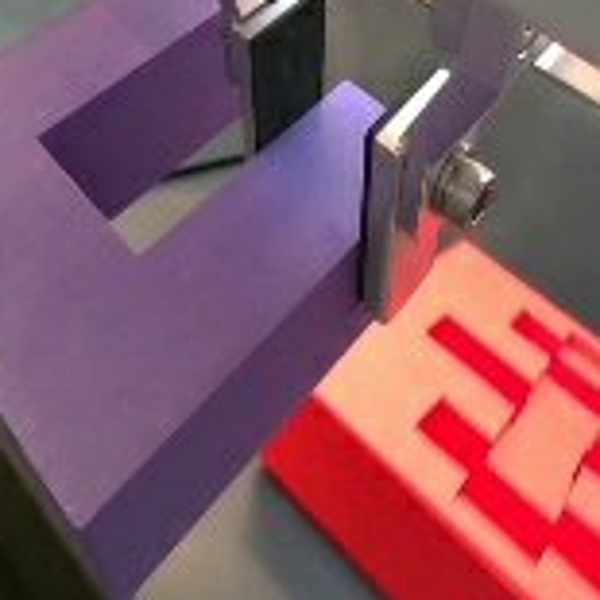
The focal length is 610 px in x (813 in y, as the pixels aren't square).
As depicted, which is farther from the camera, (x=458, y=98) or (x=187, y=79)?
(x=187, y=79)

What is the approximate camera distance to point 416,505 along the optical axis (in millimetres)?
264

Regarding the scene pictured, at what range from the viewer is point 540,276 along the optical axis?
0.511 meters

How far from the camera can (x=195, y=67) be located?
16.4 cm

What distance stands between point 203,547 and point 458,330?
0.628 ft

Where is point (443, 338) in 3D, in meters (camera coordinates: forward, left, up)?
(0.383, -0.091, -0.019)

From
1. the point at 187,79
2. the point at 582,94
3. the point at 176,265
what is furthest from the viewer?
the point at 582,94

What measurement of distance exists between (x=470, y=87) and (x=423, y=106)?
0.010 m

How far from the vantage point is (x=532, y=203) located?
1.660 ft

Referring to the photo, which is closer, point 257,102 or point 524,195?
point 257,102

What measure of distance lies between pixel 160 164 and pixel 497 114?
0.408 meters

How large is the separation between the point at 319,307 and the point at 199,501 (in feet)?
0.122

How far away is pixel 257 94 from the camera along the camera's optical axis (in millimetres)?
138

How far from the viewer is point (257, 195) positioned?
128 mm

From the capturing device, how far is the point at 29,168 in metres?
0.130

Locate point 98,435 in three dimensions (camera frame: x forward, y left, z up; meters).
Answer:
(0.099, 0.033, -0.017)

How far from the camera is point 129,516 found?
0.100 m

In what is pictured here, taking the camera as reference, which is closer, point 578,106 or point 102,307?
point 102,307

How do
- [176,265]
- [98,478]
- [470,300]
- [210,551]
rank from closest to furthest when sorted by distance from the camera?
[98,478] → [176,265] → [210,551] → [470,300]

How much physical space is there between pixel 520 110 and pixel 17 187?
0.454m

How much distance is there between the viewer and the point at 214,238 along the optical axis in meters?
0.121

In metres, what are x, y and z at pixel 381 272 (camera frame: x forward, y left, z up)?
(0.121, -0.016, 0.004)

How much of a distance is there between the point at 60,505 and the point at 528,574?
0.214 metres
